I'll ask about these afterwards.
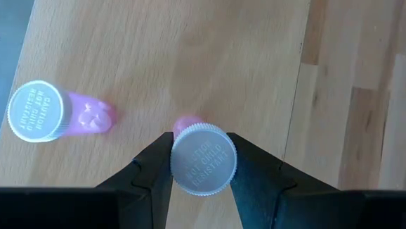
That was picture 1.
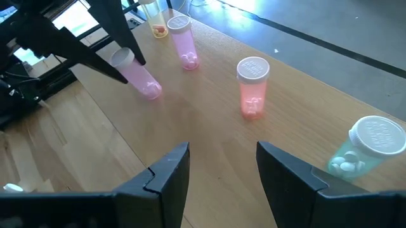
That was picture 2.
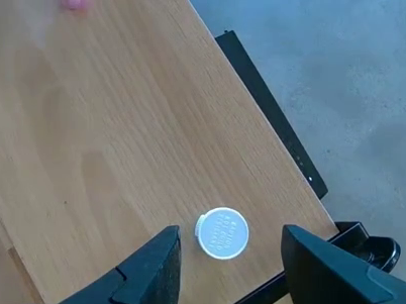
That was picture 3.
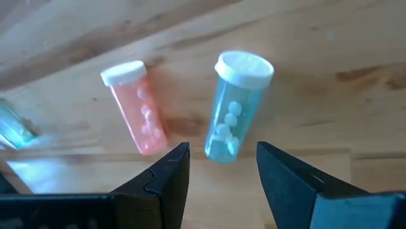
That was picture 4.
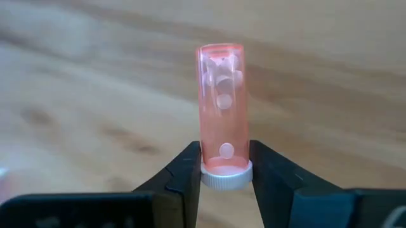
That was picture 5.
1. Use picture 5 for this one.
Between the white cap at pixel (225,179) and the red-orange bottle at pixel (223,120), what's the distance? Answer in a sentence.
The real-world distance between the white cap at pixel (225,179) and the red-orange bottle at pixel (223,120) is approximately 25 millimeters.
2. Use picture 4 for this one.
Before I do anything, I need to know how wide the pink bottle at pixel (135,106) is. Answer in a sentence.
To grasp the pink bottle at pixel (135,106), the gripper must open about 25 millimeters.
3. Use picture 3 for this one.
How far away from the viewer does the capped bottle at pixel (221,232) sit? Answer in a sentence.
The range from the camera to the capped bottle at pixel (221,232) is 166 millimeters.
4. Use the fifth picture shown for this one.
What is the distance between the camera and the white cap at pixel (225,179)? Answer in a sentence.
Measured from the camera, the white cap at pixel (225,179) is 86 millimeters away.
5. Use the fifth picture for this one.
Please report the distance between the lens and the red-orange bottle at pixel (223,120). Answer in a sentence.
The picture puts the red-orange bottle at pixel (223,120) at a depth of 92 millimeters.
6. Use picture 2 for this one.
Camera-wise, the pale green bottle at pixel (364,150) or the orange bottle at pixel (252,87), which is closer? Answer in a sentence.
Between the pale green bottle at pixel (364,150) and the orange bottle at pixel (252,87), the lens is nearest to the pale green bottle.
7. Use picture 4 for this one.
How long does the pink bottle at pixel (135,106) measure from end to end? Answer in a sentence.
At its longest, the pink bottle at pixel (135,106) measures roughly 68 millimeters.
